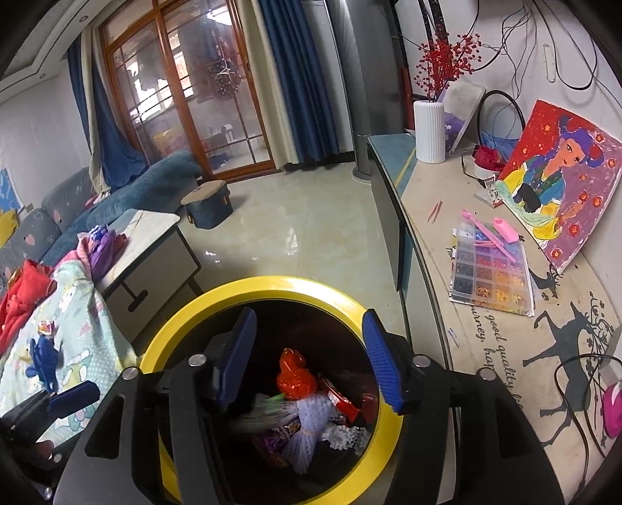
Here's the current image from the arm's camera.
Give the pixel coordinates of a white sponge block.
I can't answer that: there isn't a white sponge block in the photo.

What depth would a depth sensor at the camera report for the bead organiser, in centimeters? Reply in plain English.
I'd say 26.6 cm.

